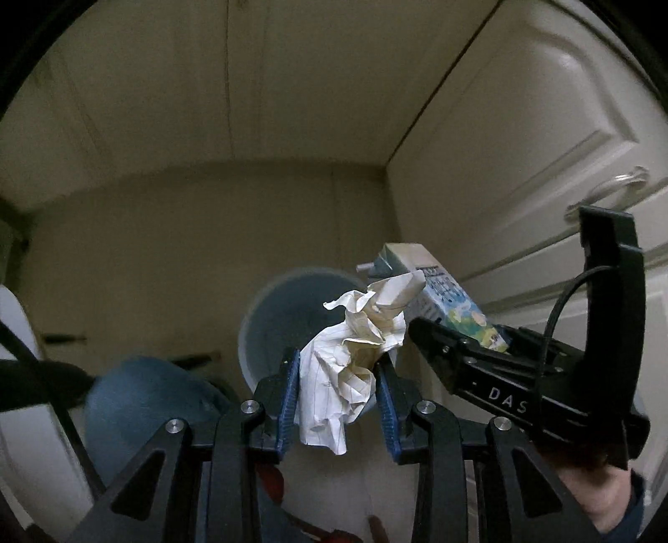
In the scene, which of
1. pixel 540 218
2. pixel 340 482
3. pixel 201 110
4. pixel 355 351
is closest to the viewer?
pixel 355 351

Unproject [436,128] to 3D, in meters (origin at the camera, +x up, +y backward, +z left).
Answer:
(0.414, -0.558, -0.270)

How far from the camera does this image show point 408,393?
90 mm

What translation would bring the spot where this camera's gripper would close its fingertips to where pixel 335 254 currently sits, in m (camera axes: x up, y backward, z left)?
(0.131, -0.572, -0.013)

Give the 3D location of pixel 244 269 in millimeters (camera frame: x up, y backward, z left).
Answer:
(54, -642, 213)

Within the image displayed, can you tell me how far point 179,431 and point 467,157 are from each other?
0.662m

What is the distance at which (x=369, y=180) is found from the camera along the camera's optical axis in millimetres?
767

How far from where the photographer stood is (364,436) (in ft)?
2.123

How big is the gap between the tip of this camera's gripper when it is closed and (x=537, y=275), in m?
0.441

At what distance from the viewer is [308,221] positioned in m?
0.701

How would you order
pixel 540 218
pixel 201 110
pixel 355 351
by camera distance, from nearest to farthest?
1. pixel 355 351
2. pixel 540 218
3. pixel 201 110

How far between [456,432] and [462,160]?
0.632m

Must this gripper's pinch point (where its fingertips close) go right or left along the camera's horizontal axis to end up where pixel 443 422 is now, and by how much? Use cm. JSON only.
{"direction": "right", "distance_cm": 3.3}

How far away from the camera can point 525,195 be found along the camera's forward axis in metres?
0.370

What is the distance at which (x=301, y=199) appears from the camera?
0.708 meters

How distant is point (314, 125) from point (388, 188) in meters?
0.320

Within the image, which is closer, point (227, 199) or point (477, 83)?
point (477, 83)

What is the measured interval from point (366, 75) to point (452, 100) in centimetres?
21.4

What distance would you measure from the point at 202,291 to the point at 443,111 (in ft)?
2.406

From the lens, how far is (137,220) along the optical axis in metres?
0.593

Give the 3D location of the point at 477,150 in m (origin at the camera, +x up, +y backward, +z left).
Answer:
(0.307, -0.463, -0.320)

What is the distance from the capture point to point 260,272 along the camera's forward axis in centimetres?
65.0

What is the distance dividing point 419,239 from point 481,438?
2.406 feet

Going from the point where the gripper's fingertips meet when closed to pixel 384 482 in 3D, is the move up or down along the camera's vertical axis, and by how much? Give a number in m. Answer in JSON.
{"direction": "down", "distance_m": 0.525}

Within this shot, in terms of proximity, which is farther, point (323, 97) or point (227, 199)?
point (227, 199)

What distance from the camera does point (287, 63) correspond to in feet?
1.191
